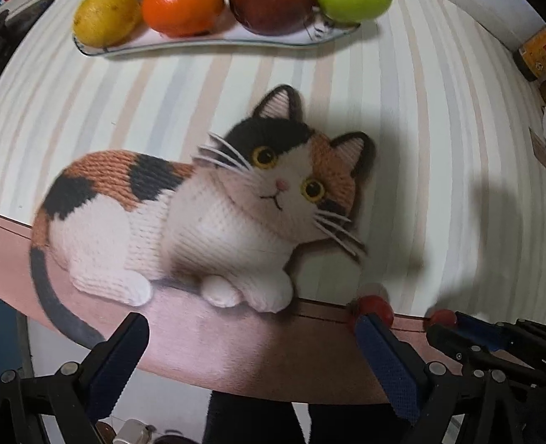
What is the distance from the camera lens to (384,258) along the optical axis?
17.0cm

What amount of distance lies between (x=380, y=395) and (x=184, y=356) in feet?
0.529

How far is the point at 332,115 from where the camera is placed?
17.7 cm

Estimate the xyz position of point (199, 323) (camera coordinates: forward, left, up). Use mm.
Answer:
(157, 49, -68)

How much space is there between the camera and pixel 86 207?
158 millimetres

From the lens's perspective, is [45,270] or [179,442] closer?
[45,270]

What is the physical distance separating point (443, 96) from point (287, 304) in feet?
0.802

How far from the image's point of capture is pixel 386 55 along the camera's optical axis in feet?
0.619

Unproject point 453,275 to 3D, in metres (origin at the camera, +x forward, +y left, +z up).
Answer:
(0.174, -0.155, -0.042)

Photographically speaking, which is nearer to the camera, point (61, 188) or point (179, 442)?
point (61, 188)

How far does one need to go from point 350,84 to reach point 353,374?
0.227 metres

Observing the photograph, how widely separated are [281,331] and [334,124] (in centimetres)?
15.2

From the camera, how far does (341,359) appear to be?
0.531ft

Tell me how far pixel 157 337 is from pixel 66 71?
11.02 inches

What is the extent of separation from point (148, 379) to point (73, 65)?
3.745 feet

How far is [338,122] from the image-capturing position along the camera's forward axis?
17.7cm

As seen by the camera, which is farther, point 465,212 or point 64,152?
point 465,212

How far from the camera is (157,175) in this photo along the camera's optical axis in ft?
0.538

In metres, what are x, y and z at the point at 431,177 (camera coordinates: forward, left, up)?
(0.180, -0.131, 0.039)

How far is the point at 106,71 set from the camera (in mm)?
169

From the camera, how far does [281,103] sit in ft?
0.574
